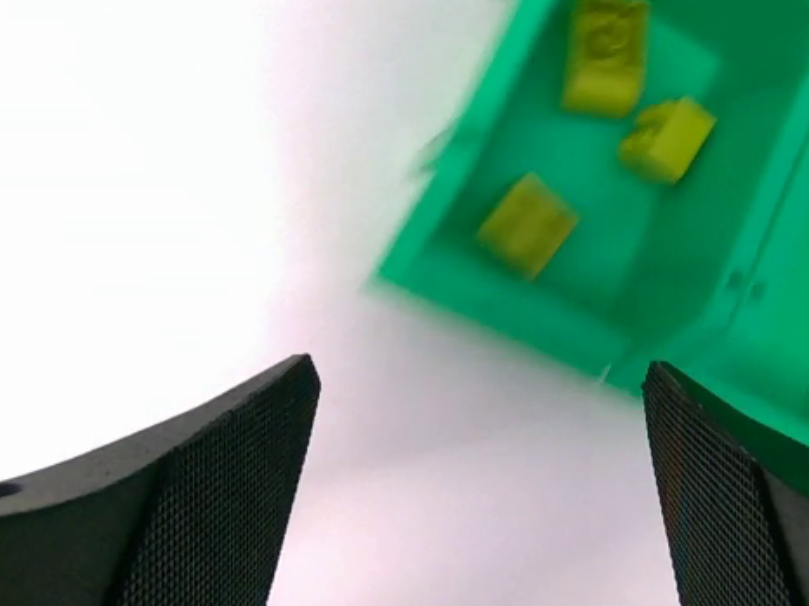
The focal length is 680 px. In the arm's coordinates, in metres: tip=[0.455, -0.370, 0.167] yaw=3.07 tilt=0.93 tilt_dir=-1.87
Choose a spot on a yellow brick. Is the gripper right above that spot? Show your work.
Yellow brick: pixel (608, 33)
Spot straight below the gripper: (390, 333)
Error right in the picture ~ 0.087 m
Error up in the picture ~ 0.130 m
Picture right, in the arm's axes = (cos(yaw), sin(yaw)) = (cos(3.07), sin(3.07)) = (-0.997, 0.072)
Picture up, in the arm's axes = (-sin(yaw), cos(yaw)) = (-0.072, -0.997)
Move = error right * picture right + error up * picture up = 0.087 * (-0.997, 0.072) + 0.130 * (-0.072, -0.997) = (-0.096, -0.123) m
New position = tip + move = (0.455, -0.370) + (-0.096, -0.123) = (0.359, -0.493) m
Distance to move = sqrt((-0.096)**2 + (-0.123)**2) = 0.156 m
Lined up (within 0.02 m)? 0.156 >= 0.02, so no
